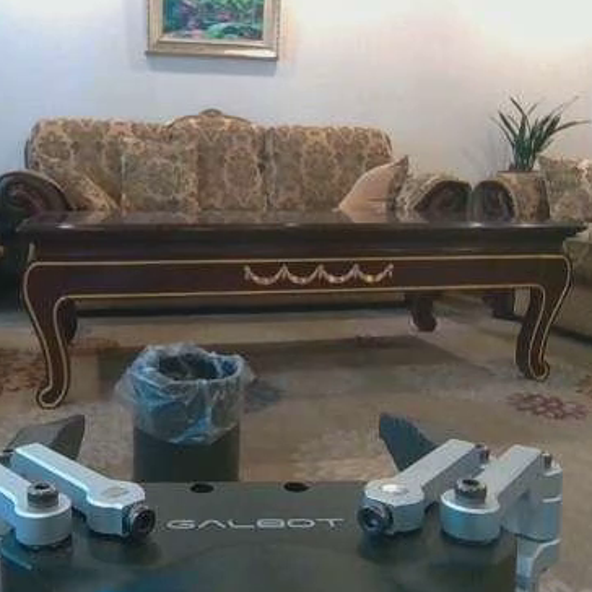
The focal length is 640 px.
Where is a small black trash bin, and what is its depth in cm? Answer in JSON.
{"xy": [182, 392], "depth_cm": 119.8}
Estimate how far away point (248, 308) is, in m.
3.108
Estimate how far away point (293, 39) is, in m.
3.877
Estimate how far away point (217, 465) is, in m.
1.272
